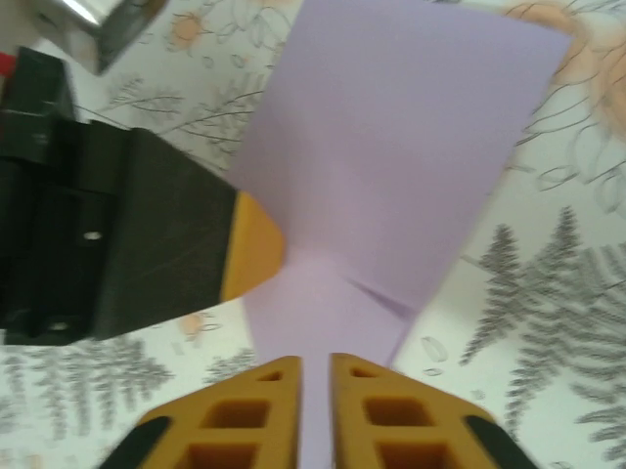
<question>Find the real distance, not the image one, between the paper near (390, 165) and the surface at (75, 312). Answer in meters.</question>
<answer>approximately 0.111 metres</answer>
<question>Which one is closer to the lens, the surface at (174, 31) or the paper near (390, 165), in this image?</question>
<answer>the paper near (390, 165)</answer>
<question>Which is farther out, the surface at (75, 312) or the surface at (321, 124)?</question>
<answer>the surface at (321, 124)</answer>
